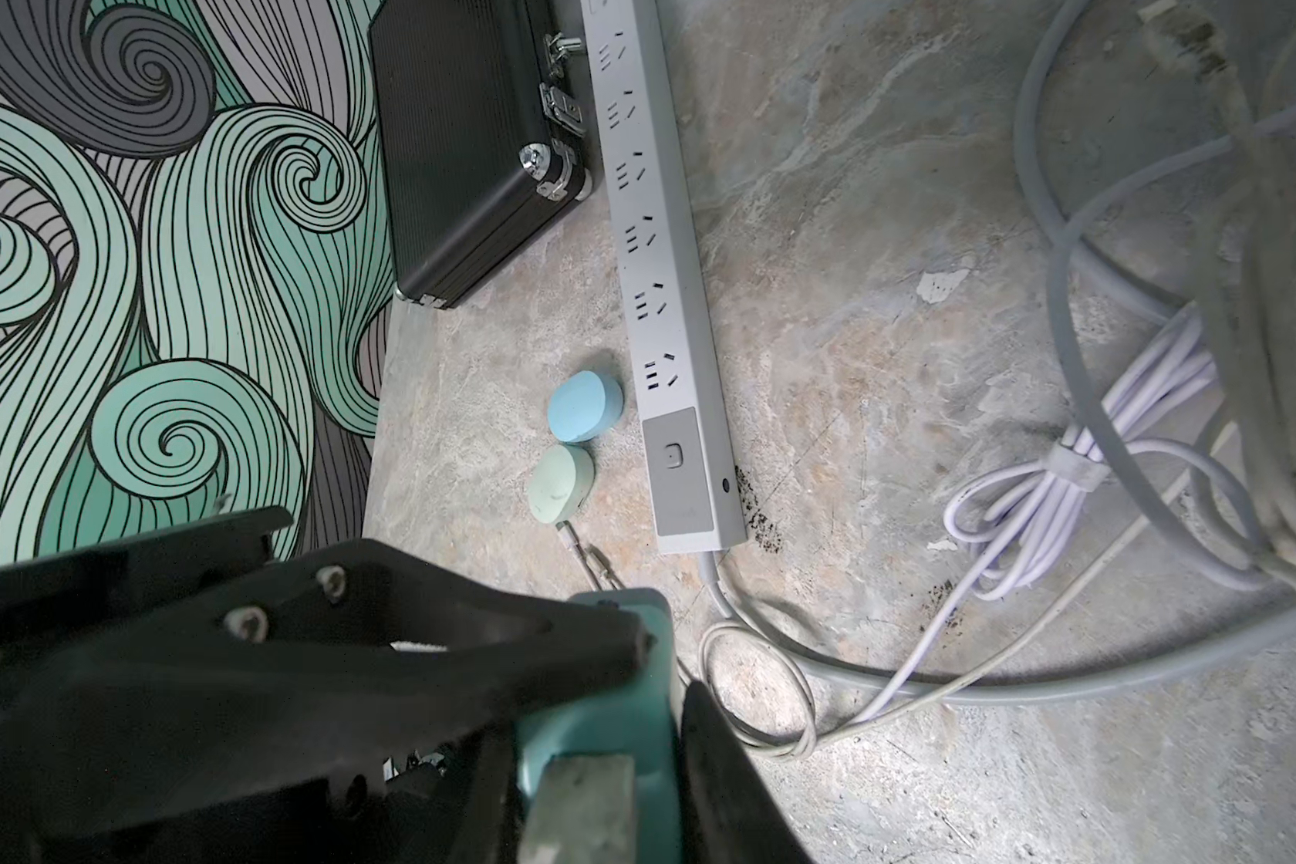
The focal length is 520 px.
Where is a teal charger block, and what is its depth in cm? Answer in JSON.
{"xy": [622, 719], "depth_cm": 8.1}
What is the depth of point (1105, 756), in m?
0.200
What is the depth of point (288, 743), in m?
0.074
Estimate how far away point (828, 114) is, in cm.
28.2
